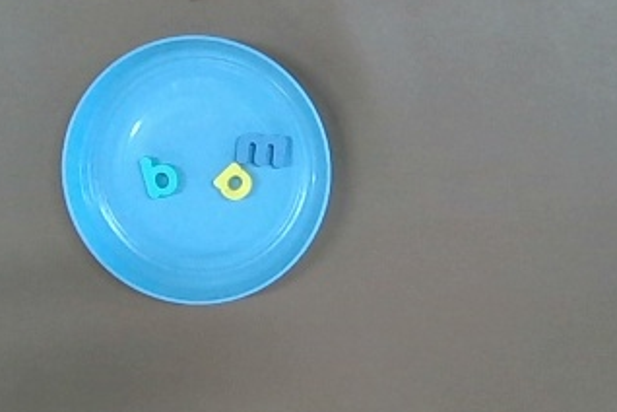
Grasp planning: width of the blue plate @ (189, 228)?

19.8 cm.

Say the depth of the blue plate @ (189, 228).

57.5 cm.

